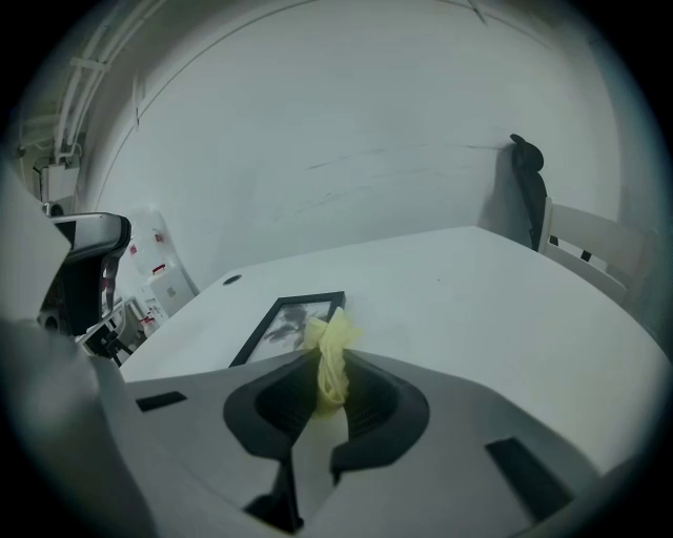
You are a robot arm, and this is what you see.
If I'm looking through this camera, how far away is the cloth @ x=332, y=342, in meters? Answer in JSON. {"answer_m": 0.102}
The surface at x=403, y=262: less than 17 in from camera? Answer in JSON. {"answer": true}
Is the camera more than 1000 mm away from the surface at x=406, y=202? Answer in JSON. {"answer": false}
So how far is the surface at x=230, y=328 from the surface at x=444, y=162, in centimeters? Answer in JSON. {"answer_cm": 90.6}
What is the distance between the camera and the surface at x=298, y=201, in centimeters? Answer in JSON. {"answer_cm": 67.1}
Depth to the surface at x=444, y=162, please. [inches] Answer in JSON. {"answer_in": 20.8}
